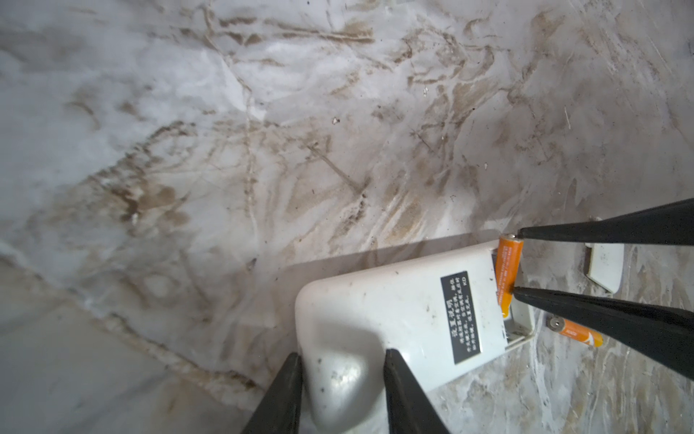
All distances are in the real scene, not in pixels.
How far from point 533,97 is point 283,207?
20.7 centimetres

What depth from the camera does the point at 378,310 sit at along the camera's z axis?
0.326ft

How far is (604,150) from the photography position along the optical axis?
0.704 feet

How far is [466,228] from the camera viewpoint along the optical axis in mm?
146

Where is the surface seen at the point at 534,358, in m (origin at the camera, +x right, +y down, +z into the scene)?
(0.122, 0.077, 0.154)

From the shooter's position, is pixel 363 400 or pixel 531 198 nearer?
pixel 363 400

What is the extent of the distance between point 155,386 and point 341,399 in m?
0.066

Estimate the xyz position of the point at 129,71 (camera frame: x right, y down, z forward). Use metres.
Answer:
(-0.081, -0.056, 0.093)

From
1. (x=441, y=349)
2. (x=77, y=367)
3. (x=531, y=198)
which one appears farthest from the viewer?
(x=531, y=198)

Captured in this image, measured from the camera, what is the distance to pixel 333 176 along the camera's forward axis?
0.119 metres

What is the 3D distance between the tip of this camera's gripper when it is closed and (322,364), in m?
0.009

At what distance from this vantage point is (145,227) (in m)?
0.090

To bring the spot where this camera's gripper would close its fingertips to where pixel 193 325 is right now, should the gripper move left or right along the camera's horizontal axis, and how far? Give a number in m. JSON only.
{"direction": "left", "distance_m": 0.055}

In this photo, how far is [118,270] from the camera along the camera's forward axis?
0.085m

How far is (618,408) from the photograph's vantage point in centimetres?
18.0

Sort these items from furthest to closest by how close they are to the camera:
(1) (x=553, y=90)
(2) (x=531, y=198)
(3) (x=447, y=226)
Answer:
(1) (x=553, y=90) > (2) (x=531, y=198) > (3) (x=447, y=226)

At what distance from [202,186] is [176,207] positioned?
0.039ft

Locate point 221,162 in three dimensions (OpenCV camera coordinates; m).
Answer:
(-0.050, -0.025, 0.101)

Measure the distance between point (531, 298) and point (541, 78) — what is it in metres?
0.173

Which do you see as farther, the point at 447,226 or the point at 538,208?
the point at 538,208

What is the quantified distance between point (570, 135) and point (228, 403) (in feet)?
0.935

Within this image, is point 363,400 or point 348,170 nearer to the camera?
point 363,400

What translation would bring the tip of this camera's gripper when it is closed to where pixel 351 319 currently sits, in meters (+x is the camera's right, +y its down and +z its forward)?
(0.004, -0.017, 0.001)

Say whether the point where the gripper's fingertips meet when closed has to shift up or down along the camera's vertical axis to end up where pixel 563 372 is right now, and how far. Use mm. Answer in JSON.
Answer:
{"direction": "down", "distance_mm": 39}

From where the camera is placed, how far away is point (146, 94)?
0.310ft

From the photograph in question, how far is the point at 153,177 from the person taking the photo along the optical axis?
0.303 ft

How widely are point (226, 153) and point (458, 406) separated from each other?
0.164 metres
